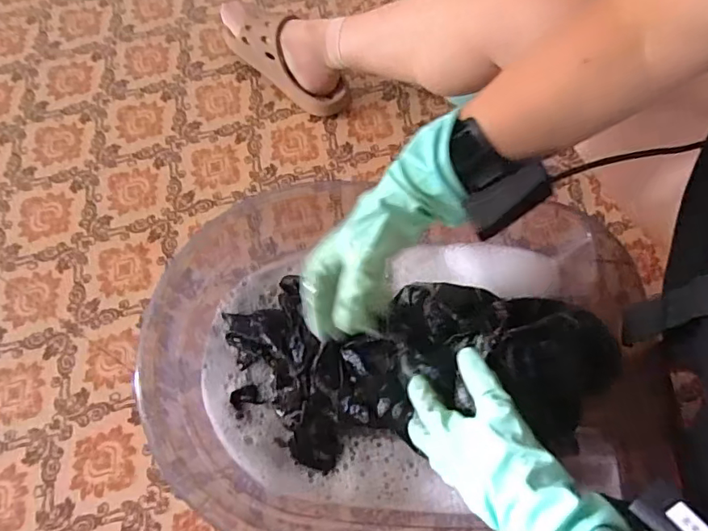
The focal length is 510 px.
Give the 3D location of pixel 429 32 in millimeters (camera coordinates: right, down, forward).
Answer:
(85, -262, 573)

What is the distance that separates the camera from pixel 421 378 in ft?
1.66

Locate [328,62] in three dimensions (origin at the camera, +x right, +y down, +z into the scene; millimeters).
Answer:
(-38, -298, 748)

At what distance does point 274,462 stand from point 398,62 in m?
0.51

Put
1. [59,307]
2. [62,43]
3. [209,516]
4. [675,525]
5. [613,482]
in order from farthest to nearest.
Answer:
[62,43]
[59,307]
[209,516]
[613,482]
[675,525]

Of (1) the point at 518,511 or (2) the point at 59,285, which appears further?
(2) the point at 59,285

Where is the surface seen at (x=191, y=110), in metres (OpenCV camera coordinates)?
(-0.259, -0.247, 0.813)

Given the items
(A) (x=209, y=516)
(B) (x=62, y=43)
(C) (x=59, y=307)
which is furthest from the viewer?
(B) (x=62, y=43)

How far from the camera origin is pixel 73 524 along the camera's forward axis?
58.9 centimetres

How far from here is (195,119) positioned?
2.645 ft

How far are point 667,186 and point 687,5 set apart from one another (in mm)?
194

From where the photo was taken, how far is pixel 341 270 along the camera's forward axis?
461mm

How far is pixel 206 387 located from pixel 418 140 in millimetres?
374

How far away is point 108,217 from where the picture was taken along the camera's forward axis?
738 mm

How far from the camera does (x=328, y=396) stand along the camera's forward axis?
1.760 ft

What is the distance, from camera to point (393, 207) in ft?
1.40

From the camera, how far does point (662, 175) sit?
1.439 feet

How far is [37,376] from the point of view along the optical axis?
0.65 meters

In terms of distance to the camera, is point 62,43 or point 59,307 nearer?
point 59,307

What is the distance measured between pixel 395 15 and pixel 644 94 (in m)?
0.38

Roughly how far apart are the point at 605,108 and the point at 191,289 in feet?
1.77

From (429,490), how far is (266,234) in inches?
15.78
